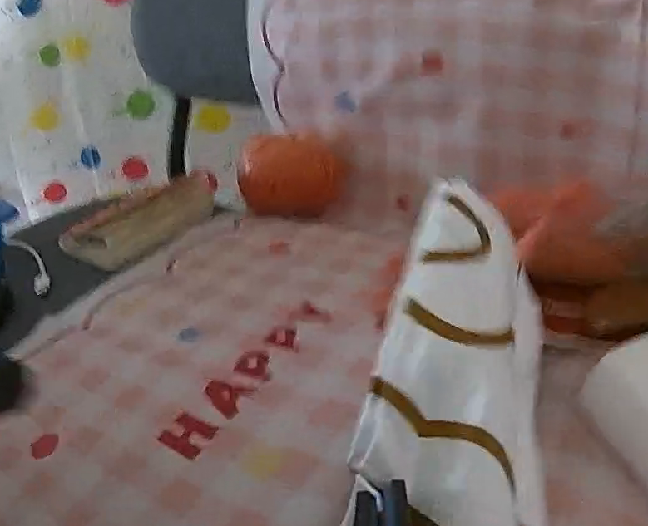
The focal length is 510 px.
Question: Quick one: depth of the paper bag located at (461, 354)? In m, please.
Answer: 0.126m.

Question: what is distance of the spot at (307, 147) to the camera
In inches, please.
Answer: Approximately 15.0in.

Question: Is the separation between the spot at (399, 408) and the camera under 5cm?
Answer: no

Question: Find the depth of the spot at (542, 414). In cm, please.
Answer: 18.4cm.

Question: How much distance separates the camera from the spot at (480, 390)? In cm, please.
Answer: Roughly 12.2cm.

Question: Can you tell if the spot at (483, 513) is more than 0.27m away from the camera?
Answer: no

